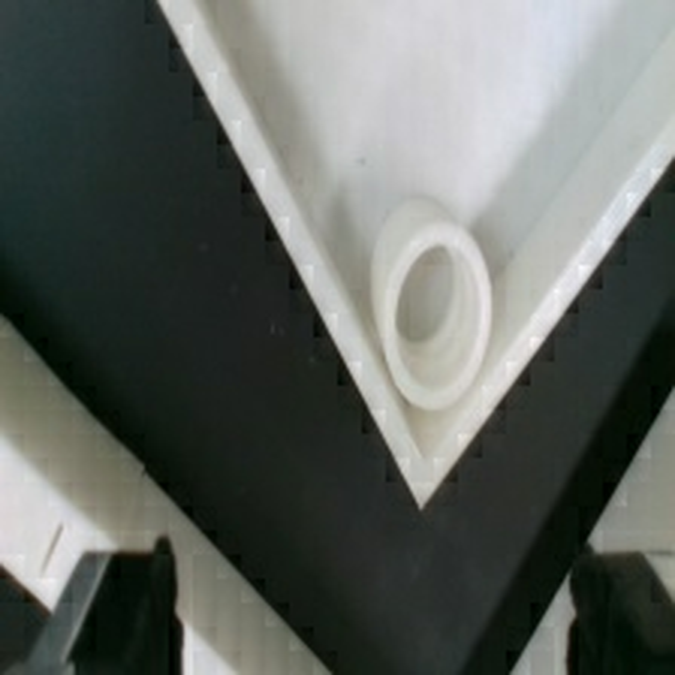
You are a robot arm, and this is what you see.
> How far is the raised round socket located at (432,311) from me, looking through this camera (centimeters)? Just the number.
16.6
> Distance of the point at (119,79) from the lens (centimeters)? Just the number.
14.2
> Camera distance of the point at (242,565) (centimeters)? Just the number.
17.7
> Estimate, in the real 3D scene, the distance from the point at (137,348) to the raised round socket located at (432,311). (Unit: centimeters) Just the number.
10.0
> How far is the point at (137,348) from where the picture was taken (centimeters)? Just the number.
15.7
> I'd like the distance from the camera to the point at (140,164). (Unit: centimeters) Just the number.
14.7
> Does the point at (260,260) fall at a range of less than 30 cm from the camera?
yep
